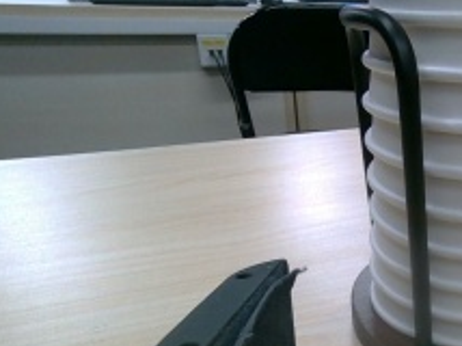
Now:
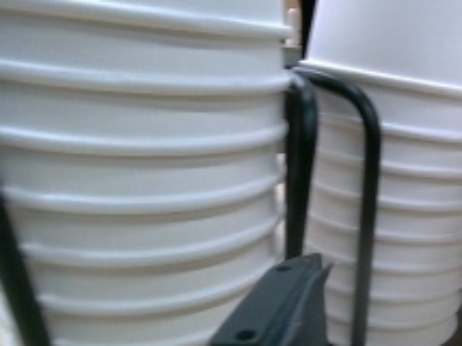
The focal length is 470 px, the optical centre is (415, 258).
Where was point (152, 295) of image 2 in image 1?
out of view
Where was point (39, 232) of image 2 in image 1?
[434, 151]
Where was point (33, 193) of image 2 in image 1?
[440, 119]
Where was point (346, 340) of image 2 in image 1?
out of view
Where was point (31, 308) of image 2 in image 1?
[420, 211]
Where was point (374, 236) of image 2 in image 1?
out of view
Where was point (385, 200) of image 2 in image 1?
out of view
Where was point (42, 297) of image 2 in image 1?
[424, 205]
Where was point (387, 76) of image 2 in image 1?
out of view
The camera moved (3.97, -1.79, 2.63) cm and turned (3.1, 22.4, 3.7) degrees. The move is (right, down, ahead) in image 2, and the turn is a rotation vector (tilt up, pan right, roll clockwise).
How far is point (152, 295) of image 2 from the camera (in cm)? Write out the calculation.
In image 1: out of view, so can't triangulate
Estimated depth ≈ 12.9 cm
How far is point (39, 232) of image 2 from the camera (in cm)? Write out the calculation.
In image 1: (434, 151)
Lens distortion: small
Without the rotation = (434, 151) rotated by (-3.1, -22.4, -3.7) degrees = (237, 177)
Parallax in x = 237 - 39 = 198 px
Pixels from centre = 237 - 415 = -178 px
Depth = (focal length * move right - pixels from centre * move ahead) / parallax = (470 * 3.97 - (-178) * 2.63) / 198 = (1865.9 - (-468.14)) / 198 = 2334.04 / 198 = 11.8 cm
